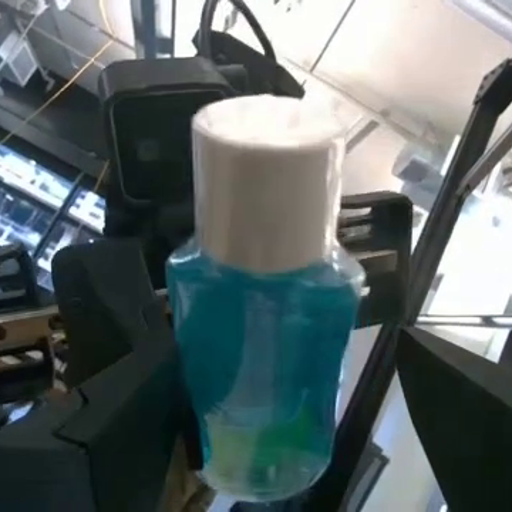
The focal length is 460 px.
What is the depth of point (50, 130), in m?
4.556
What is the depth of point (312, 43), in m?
2.848
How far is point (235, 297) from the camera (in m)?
0.078
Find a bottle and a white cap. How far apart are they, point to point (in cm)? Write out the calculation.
Bottle: pixel (263, 275), depth ~ 7.7 cm
White cap: pixel (268, 137), depth ~ 6.9 cm
Gap in the image plane ~ 2.1 cm
Depth gap = 7.7 - 6.9 = 0.8 cm
Total distance = sqrt(gap in the image plane**2 + depth gap**2) = sqrt(2.1**2 + 0.8**2) = 2.2 cm
